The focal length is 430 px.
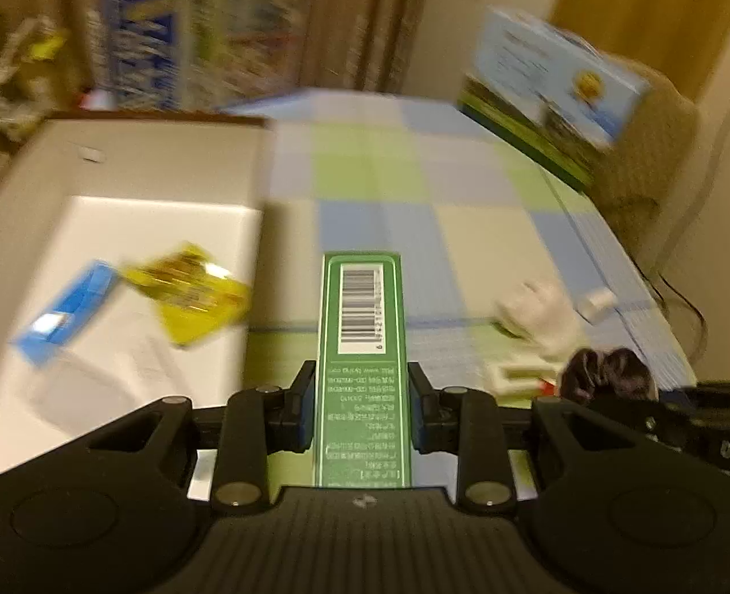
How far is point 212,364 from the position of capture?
32.6 cm

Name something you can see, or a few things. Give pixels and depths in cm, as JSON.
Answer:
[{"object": "blue packet", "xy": [68, 312], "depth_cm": 30.5}, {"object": "long green box", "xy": [363, 362], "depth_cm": 12.9}, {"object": "checked tablecloth", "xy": [430, 224], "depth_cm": 48.7}, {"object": "blue printed carton", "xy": [209, 29], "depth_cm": 43.0}, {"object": "light blue carton", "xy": [553, 86], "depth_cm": 54.1}, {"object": "open white-lined cardboard box", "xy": [18, 201], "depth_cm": 28.6}]

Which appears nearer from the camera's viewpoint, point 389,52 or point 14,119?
point 14,119

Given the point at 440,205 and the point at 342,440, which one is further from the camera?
the point at 440,205

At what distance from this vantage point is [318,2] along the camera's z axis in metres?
1.240

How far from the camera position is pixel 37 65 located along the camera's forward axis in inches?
26.32

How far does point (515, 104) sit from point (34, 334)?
2.312ft

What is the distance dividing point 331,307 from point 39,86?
1079mm

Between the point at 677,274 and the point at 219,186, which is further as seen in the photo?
the point at 677,274

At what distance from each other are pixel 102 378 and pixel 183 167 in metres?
0.219

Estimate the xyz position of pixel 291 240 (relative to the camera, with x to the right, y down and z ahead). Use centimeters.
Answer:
(-7.5, -5.7, 42.7)

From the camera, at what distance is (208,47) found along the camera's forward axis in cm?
45.2

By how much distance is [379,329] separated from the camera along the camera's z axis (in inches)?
5.30

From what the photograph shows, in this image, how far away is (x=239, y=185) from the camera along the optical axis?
1.352ft

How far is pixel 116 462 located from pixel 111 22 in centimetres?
49.7

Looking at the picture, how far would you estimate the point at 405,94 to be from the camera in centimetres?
142.5

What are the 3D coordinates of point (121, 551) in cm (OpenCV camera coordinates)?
(-3.4, 3.6, 4.5)

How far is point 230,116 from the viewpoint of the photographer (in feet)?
1.161
